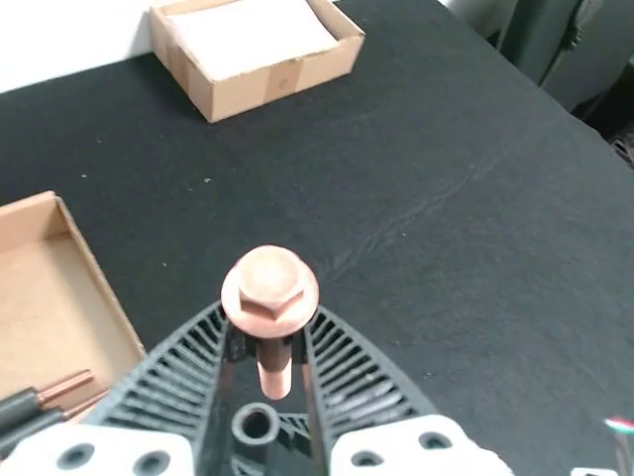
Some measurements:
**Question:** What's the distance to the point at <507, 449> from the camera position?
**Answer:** 307 millimetres

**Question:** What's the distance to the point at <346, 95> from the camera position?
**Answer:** 492 millimetres

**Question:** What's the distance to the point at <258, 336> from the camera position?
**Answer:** 106 millimetres

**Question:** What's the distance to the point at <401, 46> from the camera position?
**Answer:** 559 millimetres

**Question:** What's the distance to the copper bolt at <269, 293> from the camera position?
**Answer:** 102 millimetres

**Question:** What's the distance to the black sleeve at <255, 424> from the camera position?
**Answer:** 177 millimetres

